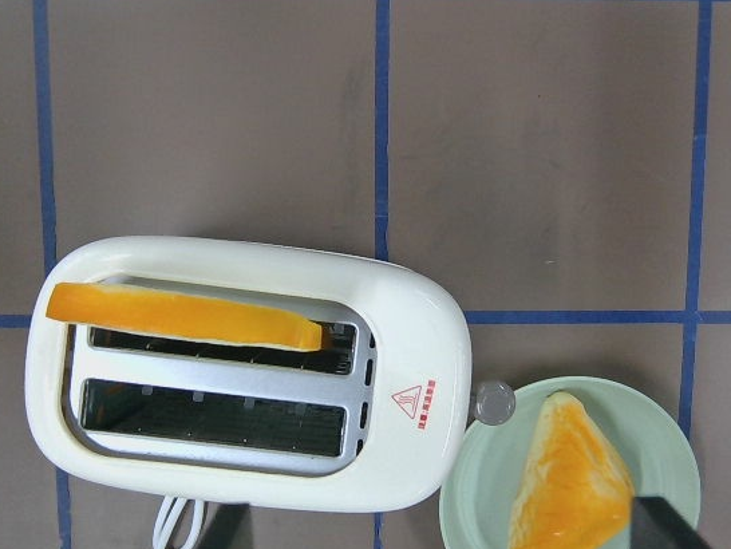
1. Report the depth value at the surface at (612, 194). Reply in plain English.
The camera sees the surface at (612, 194) at a depth of 45.9 centimetres.
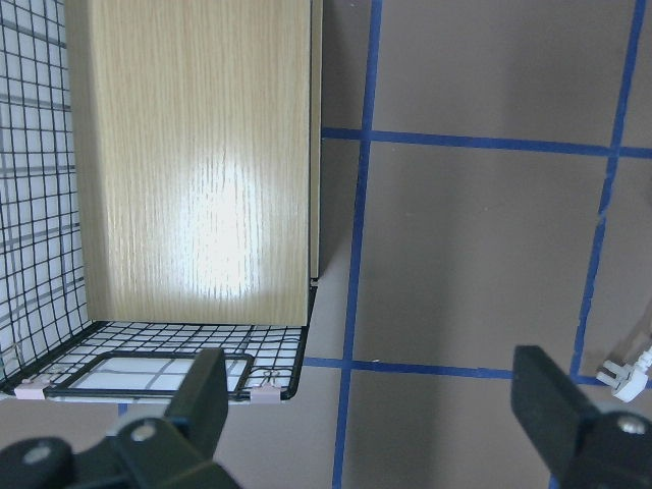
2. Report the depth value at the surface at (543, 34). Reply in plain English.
The camera sees the surface at (543, 34) at a depth of 44.8 centimetres.
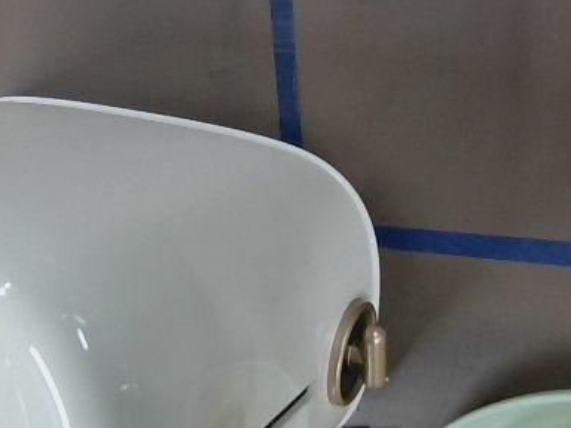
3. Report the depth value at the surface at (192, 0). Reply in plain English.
The camera sees the surface at (192, 0) at a depth of 29.1 centimetres.
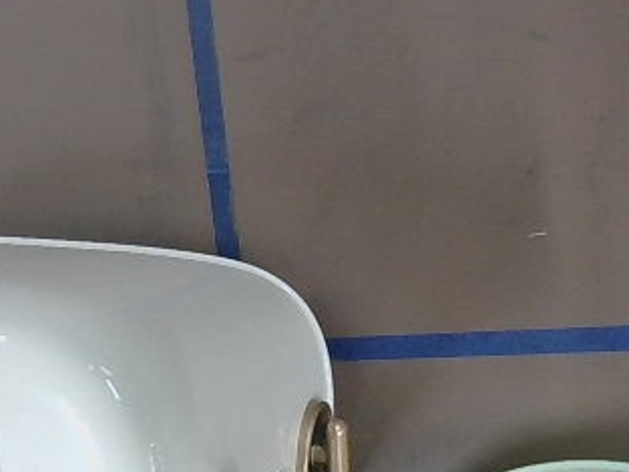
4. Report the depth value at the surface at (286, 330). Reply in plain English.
The camera sees the surface at (286, 330) at a depth of 38.1 centimetres.
